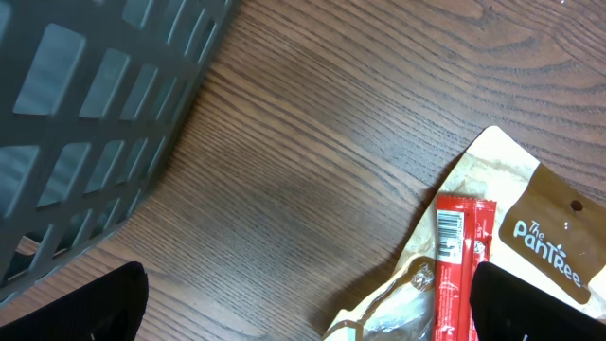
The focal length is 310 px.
(1) In the camera image, with column numbers increasing leftward, does the red stick pack near (x=466, y=214) have a smaller or larger column number than the gripper?
Solution: Smaller.
(2) To find the red stick pack near (x=466, y=214) in a copy of this photo flipped top-to-bottom, should you look on the left or right?
Solution: Right.
